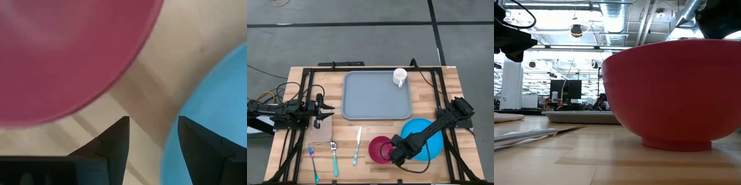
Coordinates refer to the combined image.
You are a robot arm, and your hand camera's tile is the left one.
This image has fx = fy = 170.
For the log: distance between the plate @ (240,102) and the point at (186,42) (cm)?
about 7.2 centimeters

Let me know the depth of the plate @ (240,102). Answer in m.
about 0.136 meters

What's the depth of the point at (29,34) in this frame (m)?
about 0.135 meters

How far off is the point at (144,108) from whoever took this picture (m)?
about 0.152 meters

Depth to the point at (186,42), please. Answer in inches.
about 5.2 inches

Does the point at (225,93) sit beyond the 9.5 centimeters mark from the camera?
yes

